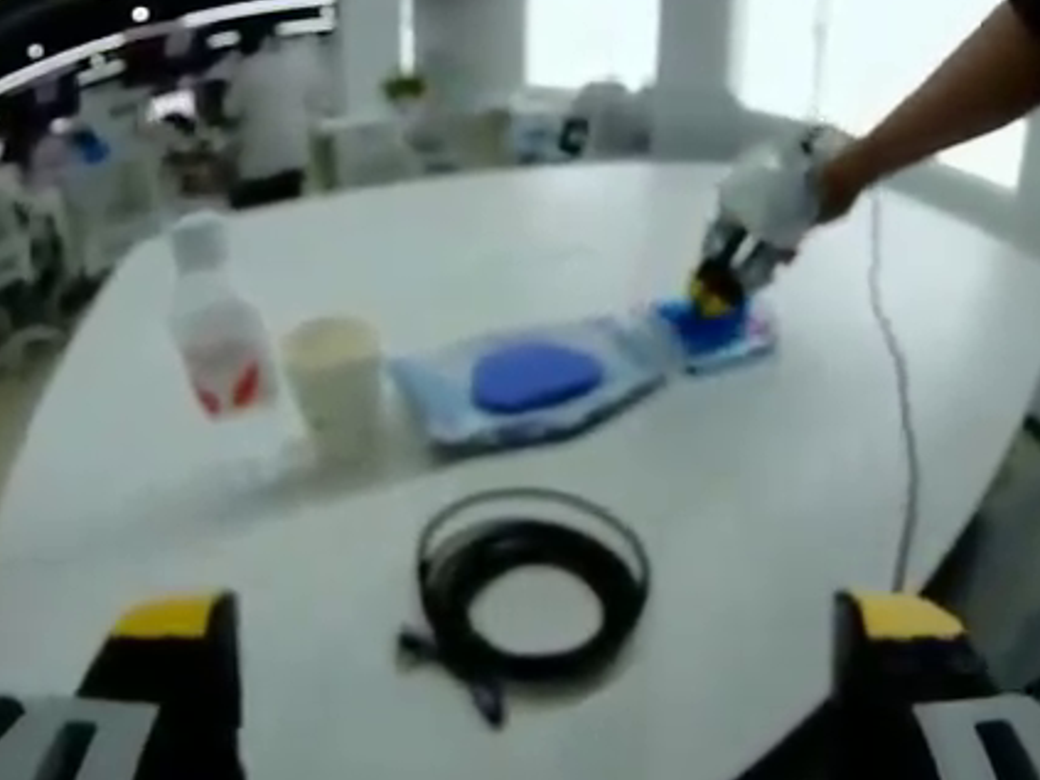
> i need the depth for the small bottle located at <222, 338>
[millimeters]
257 mm
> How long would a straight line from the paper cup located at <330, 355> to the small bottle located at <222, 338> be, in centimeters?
7.0 cm
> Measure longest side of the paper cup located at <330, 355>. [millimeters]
96 mm
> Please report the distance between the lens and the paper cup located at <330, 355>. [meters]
0.305 m
